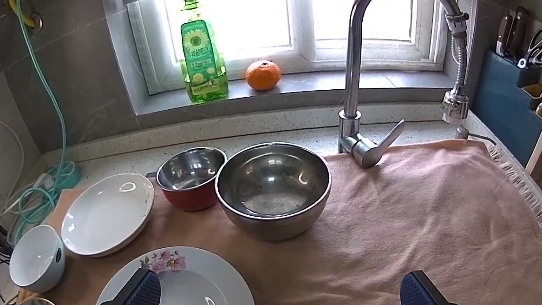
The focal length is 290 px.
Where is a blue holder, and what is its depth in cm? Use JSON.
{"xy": [510, 98], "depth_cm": 45.4}
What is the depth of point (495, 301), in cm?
26.6
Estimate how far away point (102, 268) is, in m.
0.347
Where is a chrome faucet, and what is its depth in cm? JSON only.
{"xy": [355, 51], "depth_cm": 37.9}
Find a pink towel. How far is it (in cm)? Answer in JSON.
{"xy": [417, 228], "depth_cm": 36.3}
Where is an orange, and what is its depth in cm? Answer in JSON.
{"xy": [263, 76], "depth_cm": 56.5}
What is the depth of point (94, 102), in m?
0.541
